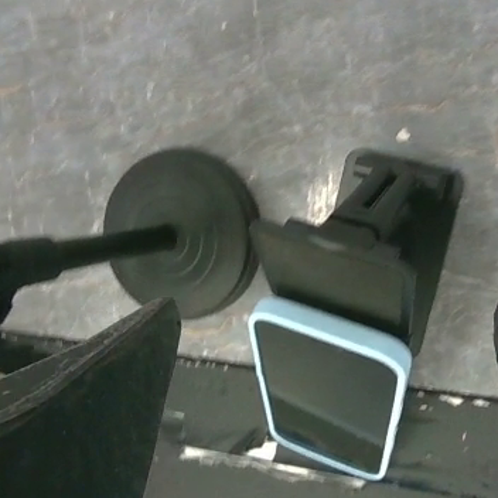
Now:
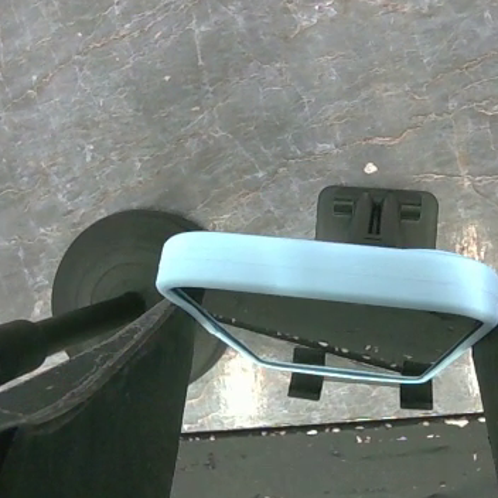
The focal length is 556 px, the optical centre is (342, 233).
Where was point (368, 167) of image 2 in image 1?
[401, 133]
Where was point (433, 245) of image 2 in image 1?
[454, 221]
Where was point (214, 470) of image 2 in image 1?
[224, 395]
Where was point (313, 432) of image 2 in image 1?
hidden
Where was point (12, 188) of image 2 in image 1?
[85, 116]
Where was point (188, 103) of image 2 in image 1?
[240, 52]
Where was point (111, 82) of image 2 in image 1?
[174, 25]
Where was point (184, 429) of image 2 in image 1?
[204, 354]
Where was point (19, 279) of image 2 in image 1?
[83, 198]
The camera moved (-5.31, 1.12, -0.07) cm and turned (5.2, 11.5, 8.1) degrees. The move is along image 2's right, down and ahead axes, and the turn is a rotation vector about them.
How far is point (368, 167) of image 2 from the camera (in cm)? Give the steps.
In image 1: (401, 133)
Lens distortion: small
Corrected for the turn = (401, 133) rotated by (-5.2, -11.5, -8.1) degrees = (278, 185)
Disparity in x = 278 − 368 = -90 px
Pixels from centre = 278 − 342 = -64 px
Depth = (focal length × move right − pixels from centre × move ahead) / disparity = (556 × (-5.31) − (-64) × (-0.07)) / (-90) = (-2952.36 − 4.48) / (-90) = -2956.84 / (-90) = 32.9 cm
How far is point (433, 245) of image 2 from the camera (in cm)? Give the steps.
In image 1: (454, 221)
Lens distortion: small
Corrected for the turn = (454, 221) rotated by (-5.2, -11.5, -8.1) degrees = (342, 264)
Disparity in x = 342 − 433 = -91 px
Pixels from centre = 342 − 342 = 0 px
Depth = (focal length × move right − pixels from centre × move ahead) / disparity = (556 × (-5.31) − 0 × (-0.07)) / (-91) = (-2952.36 − 0) / (-91) = -2952.36 / (-91) = 32.4 cm
